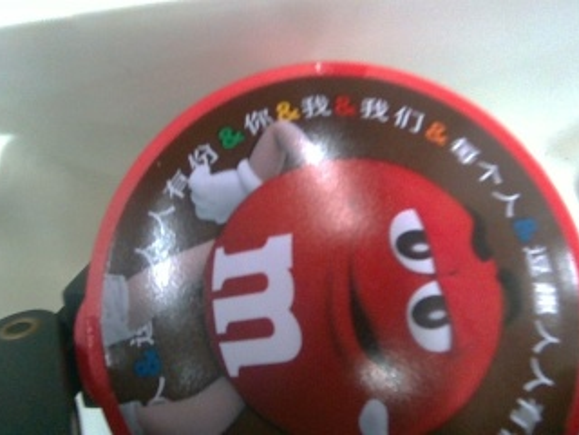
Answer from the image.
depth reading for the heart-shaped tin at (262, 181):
no heart-shaped tin in this image
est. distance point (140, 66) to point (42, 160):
34 mm
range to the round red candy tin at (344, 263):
48 mm
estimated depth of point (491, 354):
47 mm
